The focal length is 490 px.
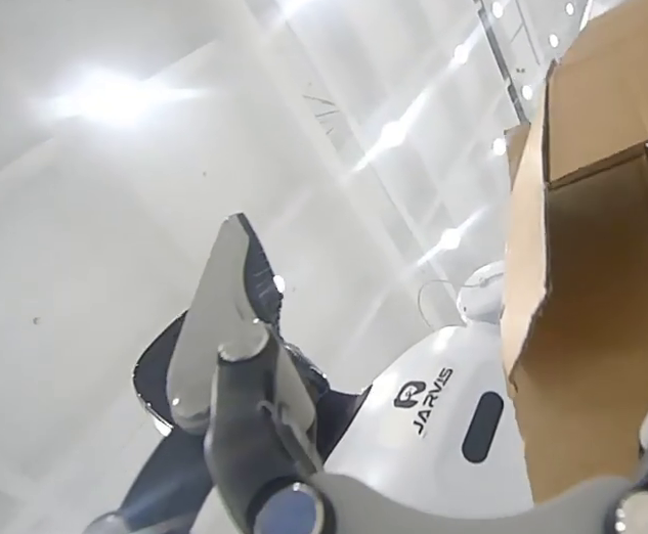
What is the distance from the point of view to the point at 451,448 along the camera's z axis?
1.445ft

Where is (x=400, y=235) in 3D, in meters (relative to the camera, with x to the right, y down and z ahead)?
(0.789, -0.313, 4.982)

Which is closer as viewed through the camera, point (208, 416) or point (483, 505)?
point (208, 416)

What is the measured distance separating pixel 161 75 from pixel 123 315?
1.793 meters

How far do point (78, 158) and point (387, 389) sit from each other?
3.772 metres

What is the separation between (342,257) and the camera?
466.5cm

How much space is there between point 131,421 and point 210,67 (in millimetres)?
2726

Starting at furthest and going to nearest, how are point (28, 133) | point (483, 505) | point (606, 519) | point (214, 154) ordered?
point (214, 154), point (28, 133), point (483, 505), point (606, 519)

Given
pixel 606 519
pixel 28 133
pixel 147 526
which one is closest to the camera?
pixel 606 519

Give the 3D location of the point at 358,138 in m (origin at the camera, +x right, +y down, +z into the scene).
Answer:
(0.334, -1.223, 4.655)

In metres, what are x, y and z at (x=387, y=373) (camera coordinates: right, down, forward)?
(0.074, 0.120, 0.573)

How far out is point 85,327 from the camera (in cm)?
390.4

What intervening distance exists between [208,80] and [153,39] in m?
0.475

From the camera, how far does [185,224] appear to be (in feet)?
13.517

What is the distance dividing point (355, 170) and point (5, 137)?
2.602m

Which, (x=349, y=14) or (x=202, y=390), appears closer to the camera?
(x=202, y=390)

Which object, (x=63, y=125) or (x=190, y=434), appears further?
(x=63, y=125)

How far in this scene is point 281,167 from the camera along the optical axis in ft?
14.407

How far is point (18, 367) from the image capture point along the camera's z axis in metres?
3.744

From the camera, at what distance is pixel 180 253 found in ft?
13.572

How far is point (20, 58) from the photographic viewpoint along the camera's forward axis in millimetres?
3488

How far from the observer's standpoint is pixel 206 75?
4.033 m
